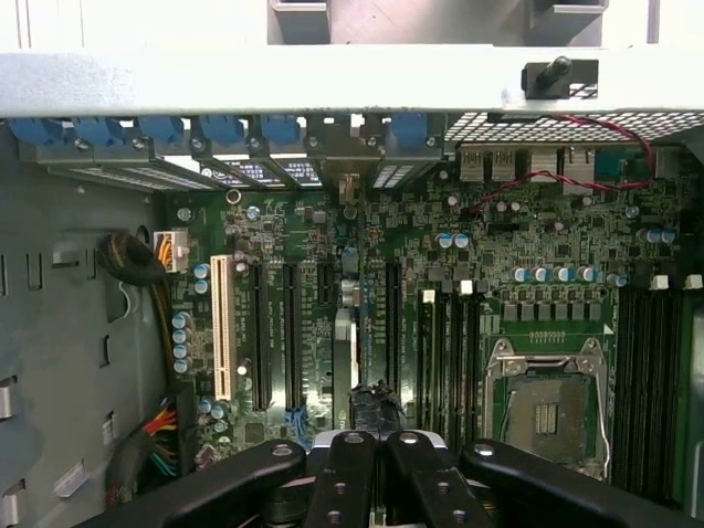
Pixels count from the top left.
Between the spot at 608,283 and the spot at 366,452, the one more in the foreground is the spot at 366,452.
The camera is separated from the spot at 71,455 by 181 mm.
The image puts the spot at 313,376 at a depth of 268 mm.
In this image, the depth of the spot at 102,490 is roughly 201 mm.
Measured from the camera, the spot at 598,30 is 270 mm away.
